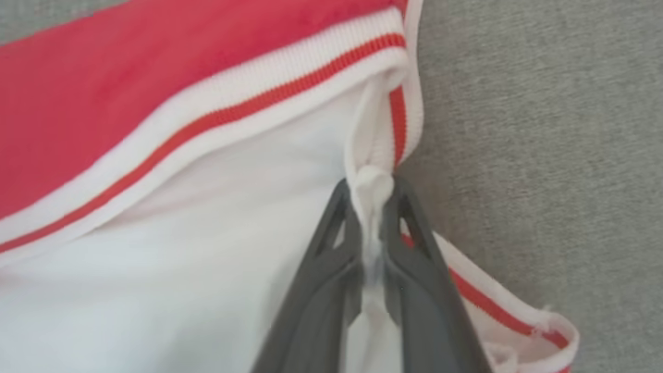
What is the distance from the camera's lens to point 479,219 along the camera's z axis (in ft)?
0.431

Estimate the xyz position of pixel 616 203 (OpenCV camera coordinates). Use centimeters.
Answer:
(8.3, 0.5, 12.4)

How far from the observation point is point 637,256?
0.406ft

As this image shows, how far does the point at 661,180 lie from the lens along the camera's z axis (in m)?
0.121

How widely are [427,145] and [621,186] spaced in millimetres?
58

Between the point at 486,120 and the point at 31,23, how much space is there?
0.495 ft

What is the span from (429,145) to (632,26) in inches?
2.79

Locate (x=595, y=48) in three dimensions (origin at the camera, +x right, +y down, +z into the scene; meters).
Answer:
(0.078, -0.041, 0.123)

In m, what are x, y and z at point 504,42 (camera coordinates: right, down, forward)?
(0.052, -0.043, 0.128)

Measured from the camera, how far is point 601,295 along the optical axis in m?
0.127

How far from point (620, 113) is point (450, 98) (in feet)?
0.163

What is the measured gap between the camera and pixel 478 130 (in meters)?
0.130

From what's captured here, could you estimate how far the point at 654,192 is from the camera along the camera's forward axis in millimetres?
122

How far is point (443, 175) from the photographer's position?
13.2 centimetres

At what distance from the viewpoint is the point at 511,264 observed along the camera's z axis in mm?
131

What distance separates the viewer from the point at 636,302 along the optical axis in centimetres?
12.5
